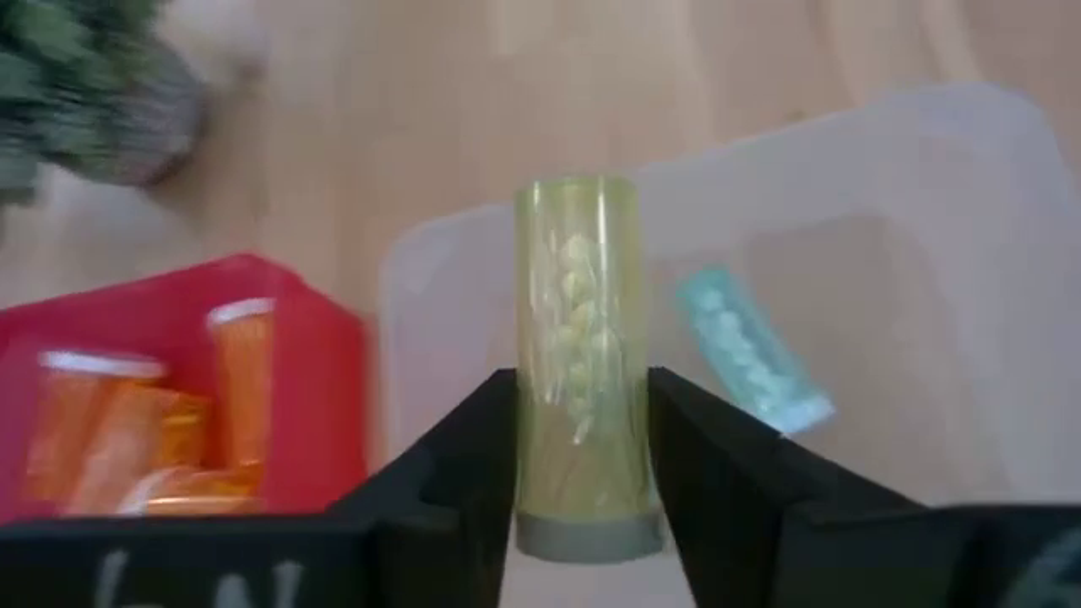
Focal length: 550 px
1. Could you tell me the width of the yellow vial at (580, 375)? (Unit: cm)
Just about 2.3 cm.
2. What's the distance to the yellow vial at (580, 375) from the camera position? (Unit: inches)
Close to 3.7 in.
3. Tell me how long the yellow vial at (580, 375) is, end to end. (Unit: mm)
I make the yellow vial at (580, 375) about 66 mm.
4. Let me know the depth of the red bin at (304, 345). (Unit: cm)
About 21.1 cm.
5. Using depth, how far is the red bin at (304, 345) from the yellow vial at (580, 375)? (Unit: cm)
Around 15.3 cm.
